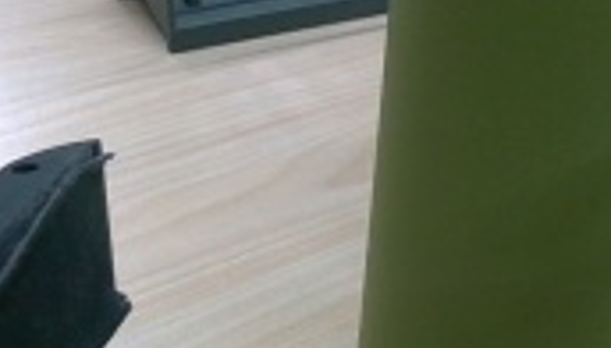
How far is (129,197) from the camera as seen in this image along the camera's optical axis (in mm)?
283

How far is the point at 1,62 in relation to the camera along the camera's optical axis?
0.38 m

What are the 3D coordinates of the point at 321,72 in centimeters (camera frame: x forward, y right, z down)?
(38.0, 0.8, -5.0)

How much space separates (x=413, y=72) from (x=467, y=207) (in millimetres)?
24

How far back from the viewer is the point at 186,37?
1.277 ft

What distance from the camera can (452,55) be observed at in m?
0.12

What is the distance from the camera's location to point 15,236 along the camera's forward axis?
7.8cm

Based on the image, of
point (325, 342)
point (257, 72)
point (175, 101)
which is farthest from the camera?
point (257, 72)

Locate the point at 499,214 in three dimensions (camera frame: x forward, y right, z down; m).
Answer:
(0.122, 0.031, 0.006)

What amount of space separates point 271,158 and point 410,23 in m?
0.19

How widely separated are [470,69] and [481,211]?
24 mm

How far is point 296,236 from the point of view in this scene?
10.46 inches

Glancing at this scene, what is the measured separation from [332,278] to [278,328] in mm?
28

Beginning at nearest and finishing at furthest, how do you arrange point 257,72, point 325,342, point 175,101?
point 325,342 → point 175,101 → point 257,72

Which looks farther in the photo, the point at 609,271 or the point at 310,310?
the point at 310,310

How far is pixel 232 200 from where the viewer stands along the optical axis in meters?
0.28

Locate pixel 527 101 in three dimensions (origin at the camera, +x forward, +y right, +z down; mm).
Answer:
(111, 33, -11)

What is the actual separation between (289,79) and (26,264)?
11.77 inches

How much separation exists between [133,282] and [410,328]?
121mm

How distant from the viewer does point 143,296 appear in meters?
0.24

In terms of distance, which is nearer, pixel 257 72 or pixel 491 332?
pixel 491 332

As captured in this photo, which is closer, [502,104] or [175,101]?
[502,104]

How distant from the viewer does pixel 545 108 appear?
11.0 centimetres
